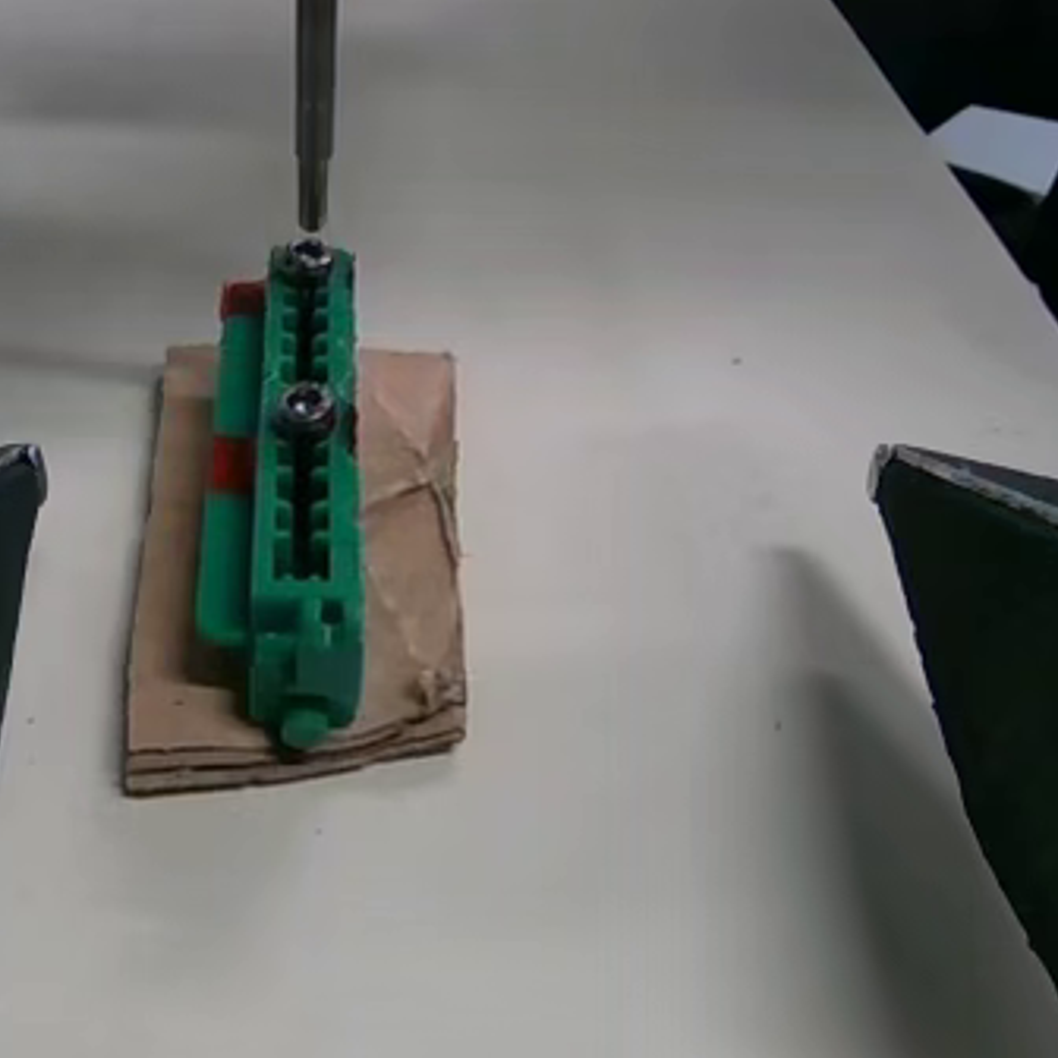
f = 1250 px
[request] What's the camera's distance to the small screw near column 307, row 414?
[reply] 102 millimeters
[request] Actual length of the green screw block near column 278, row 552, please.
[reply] 42 millimeters
